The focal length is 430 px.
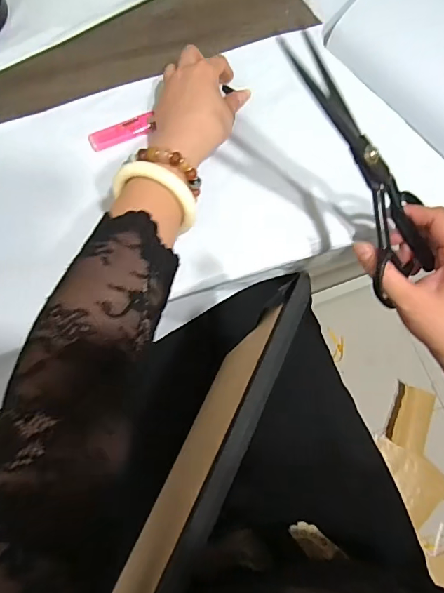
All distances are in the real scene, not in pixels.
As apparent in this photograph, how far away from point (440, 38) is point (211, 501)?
58.2 centimetres

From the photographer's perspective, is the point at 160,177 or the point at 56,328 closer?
the point at 56,328

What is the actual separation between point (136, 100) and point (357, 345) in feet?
2.794

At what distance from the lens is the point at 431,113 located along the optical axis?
1.683ft

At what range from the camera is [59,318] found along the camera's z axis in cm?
27.6

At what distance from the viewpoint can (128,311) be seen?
0.298m

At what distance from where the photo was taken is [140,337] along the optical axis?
0.308 meters

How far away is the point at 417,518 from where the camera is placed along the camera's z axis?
1030mm

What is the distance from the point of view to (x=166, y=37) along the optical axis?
1.683ft

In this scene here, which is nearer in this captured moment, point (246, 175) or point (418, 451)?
point (246, 175)

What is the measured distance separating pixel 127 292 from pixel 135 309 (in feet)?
0.043

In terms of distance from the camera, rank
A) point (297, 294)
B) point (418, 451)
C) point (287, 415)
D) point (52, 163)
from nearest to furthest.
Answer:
point (297, 294), point (52, 163), point (287, 415), point (418, 451)

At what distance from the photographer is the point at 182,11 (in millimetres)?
520

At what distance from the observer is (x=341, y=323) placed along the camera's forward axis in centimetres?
112.7

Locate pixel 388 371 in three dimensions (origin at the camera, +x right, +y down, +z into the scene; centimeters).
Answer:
(41.3, 18.4, 109.4)

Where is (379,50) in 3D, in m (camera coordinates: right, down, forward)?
(0.192, -0.301, 0.516)

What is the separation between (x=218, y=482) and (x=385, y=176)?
26.5cm

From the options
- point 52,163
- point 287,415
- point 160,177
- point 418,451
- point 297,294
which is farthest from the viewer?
point 418,451

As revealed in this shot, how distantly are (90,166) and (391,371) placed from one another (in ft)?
2.995

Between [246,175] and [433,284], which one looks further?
[246,175]

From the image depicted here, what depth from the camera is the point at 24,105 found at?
48.9 cm

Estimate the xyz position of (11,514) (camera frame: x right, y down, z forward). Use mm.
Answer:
(-107, 109, 221)

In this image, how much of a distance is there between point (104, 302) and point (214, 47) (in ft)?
1.270
